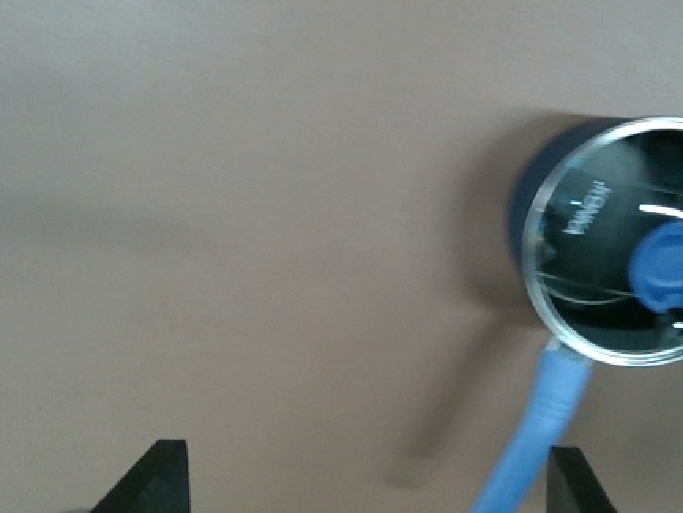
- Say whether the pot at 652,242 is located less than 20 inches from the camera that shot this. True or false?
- True
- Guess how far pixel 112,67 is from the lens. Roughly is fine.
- ~18 inches
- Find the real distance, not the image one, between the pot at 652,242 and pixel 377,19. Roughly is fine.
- ~10 inches
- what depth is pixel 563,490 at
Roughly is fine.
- ~5 inches
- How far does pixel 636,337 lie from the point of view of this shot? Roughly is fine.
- ~17 inches
